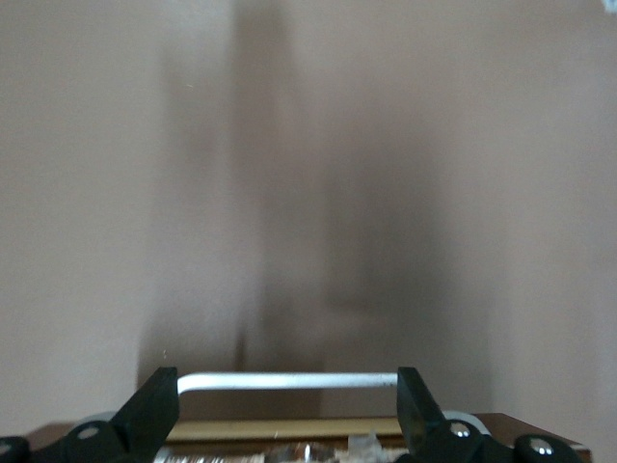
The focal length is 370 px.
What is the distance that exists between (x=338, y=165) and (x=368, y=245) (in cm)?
9.3

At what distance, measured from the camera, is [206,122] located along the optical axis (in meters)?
0.398

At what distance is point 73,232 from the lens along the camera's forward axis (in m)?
0.364

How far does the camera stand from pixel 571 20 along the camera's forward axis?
0.477m

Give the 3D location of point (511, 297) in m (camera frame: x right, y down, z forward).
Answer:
(0.222, 0.069, 0.413)

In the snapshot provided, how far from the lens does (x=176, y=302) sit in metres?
0.368

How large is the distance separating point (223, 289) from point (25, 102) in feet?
0.906

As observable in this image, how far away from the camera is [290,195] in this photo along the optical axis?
398 millimetres

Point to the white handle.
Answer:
(289,380)

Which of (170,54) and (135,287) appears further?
(170,54)

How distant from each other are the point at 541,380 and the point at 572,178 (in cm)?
23.8

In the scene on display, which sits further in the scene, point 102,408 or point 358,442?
point 102,408

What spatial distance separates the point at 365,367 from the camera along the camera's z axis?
0.382m

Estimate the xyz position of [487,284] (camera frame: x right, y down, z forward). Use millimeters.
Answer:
(195, 54, 412)

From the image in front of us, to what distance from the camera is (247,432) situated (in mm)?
268

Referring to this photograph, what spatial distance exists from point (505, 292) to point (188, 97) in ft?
1.336

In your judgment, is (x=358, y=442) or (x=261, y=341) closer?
(x=358, y=442)

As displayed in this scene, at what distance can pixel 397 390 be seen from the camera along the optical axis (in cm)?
14.7
